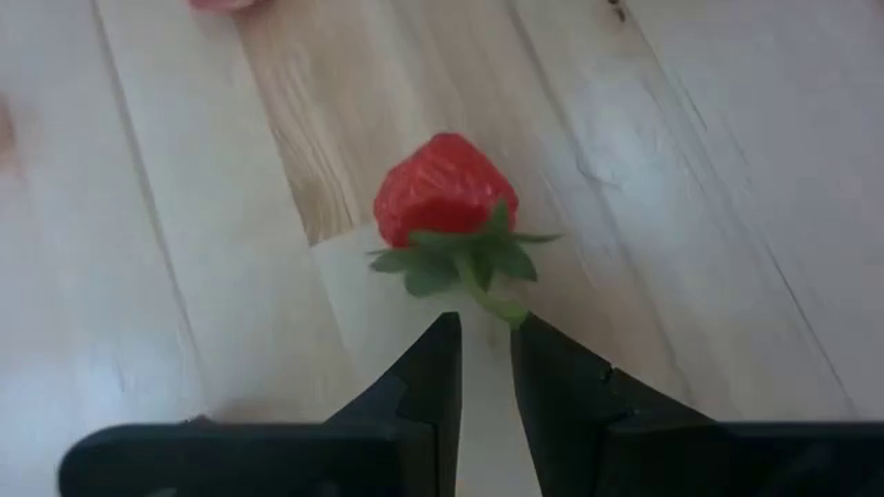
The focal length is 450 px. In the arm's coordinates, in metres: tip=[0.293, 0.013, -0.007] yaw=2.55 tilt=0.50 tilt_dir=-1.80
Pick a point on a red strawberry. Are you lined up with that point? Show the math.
Red strawberry: pixel (445, 195)
Where the gripper would land: (490, 325)
Error right in the image ≈ -0.007 m
Error up in the image ≈ 0.028 m
Image right, in the arm's axes = (cos(yaw), sin(yaw)) = (cos(2.55), sin(2.55)) = (-0.830, 0.558)
Image up, in the arm's axes = (-sin(yaw), cos(yaw)) = (-0.558, -0.830)
Move = error right * image right + error up * image up = -0.007 * (-0.830, 0.558) + 0.028 * (-0.558, -0.830) = (-0.010, -0.027) m
New position = tip + move = (0.293, 0.013) + (-0.010, -0.027) = (0.283, -0.014) m
Distance to move = sqrt((-0.010)^2 + (-0.027)^2) = 0.029 m
Lined up (within 0.02 m)? 0.029 >= 0.02, so no
